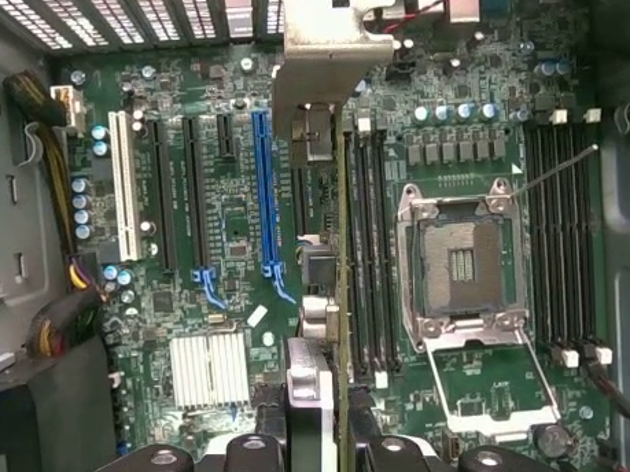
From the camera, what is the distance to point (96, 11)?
10.00 inches

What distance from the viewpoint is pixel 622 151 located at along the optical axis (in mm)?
328

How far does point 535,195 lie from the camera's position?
0.34 metres

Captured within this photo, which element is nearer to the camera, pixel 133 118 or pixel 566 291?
pixel 133 118

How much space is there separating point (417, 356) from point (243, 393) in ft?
0.35

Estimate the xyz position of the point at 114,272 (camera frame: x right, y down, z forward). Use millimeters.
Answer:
(-117, 21, 310)

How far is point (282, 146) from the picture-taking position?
0.32 m

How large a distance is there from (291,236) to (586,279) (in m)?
0.18

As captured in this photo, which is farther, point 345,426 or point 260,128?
point 260,128

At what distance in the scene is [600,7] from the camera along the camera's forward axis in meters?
0.33

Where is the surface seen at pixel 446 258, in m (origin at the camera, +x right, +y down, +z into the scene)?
(0.079, 0.014, 0.332)

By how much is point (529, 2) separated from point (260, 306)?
0.24 metres

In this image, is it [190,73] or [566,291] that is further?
[566,291]

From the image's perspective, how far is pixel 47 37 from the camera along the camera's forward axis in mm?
277

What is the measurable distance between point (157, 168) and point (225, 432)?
0.16 metres

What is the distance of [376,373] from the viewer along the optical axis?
319mm

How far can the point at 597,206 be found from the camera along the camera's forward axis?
343mm
